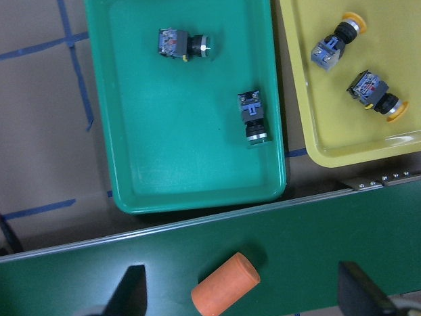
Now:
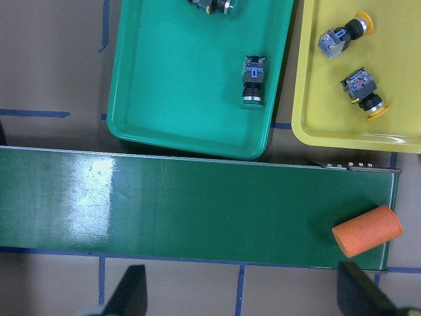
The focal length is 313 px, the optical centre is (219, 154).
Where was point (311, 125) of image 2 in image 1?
[328, 144]
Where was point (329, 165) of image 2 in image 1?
[361, 186]
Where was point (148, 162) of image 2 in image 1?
[166, 235]
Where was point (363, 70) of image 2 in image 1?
[368, 73]
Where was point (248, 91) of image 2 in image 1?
[251, 129]
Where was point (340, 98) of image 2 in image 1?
[351, 107]
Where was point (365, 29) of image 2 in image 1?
[357, 29]
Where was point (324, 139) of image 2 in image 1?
[347, 157]
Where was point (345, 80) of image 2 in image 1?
[351, 88]
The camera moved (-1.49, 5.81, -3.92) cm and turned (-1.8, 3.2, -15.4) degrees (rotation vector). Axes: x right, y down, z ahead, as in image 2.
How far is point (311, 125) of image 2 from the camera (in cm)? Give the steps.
In image 1: (328, 144)
Lens distortion: small
Corrected for the turn = (328, 144) rotated by (1.8, -3.2, 15.4) degrees = (309, 161)
Parallax in y = 161 − 125 = 36 px
Pixels from centre = 161 − 154 = 7 px
Depth = (focal length × move down − pixels from centre × move ahead) / parallax = (313 × 5.81 − 7 × (-3.92)) / 36 = (1818.53 − (-27.44)) / 36 = 1845.97 / 36 = 51.3 cm
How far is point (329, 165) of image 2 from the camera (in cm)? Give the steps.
In image 1: (361, 186)
Lens distortion: small
Corrected for the turn = (361, 186) rotated by (1.8, -3.2, 15.4) degrees = (328, 209)
Parallax in y = 209 − 165 = 44 px
Pixels from centre = 209 − 154 = 55 px
Depth = (focal length × move down − pixels from centre × move ahead) / parallax = (313 × 5.81 − 55 × (-3.92)) / 44 = (1818.53 − (-215.6)) / 44 = 2034.13 / 44 = 46.2 cm
